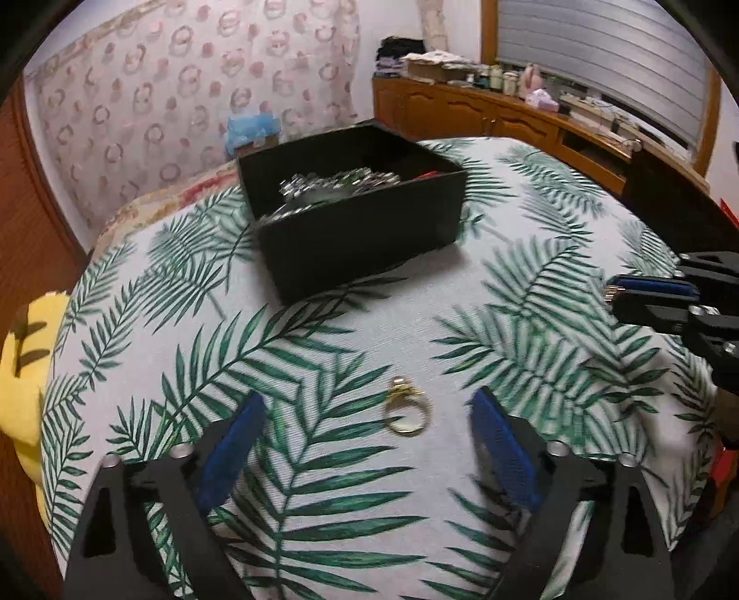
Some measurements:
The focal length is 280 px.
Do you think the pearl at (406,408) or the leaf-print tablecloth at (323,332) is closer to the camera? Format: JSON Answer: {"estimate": "pearl"}
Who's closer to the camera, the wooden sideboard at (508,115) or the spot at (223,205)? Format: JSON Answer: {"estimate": "spot at (223,205)"}
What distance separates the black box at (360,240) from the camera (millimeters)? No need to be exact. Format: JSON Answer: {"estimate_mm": 150}
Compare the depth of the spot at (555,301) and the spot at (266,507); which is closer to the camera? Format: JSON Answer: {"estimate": "spot at (266,507)"}
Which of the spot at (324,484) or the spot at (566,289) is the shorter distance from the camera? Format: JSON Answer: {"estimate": "spot at (324,484)"}
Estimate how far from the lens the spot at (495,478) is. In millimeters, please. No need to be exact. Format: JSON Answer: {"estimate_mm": 99}
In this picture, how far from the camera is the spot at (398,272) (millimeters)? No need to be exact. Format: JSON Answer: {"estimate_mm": 176}
